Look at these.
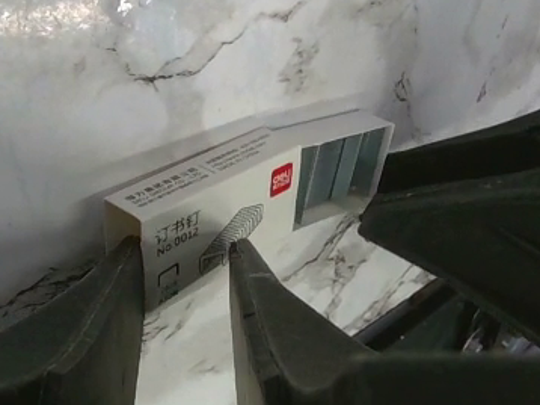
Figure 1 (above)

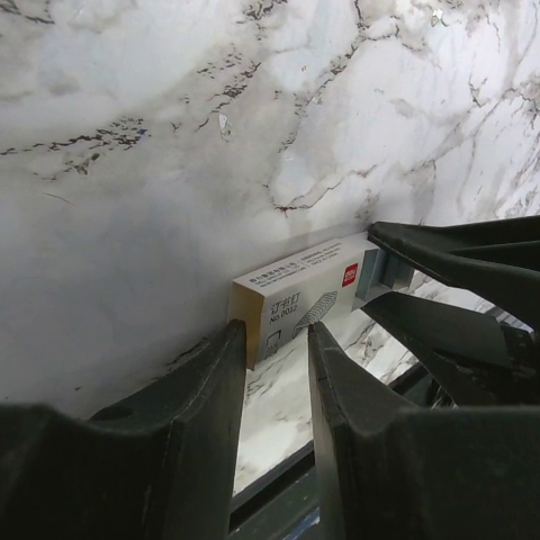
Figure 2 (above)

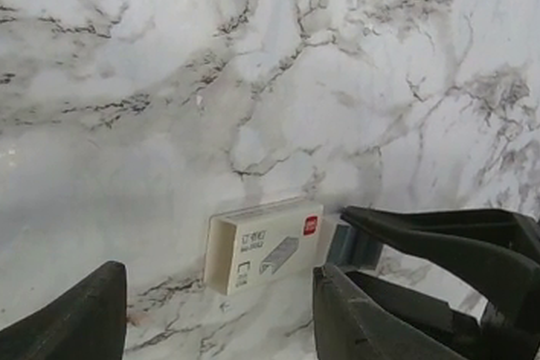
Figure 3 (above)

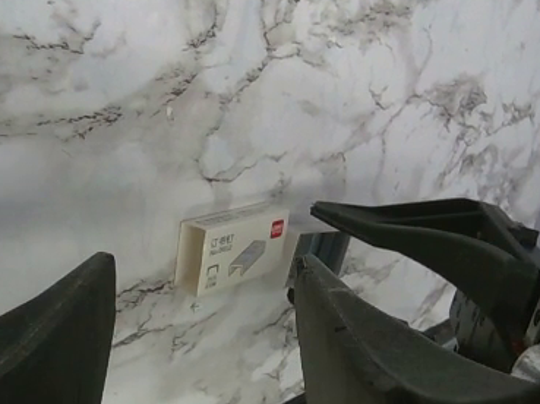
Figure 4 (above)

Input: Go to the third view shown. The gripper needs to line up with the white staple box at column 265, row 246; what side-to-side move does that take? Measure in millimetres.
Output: Right by 15 mm
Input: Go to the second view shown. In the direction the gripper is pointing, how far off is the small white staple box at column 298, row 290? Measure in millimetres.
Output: 9 mm
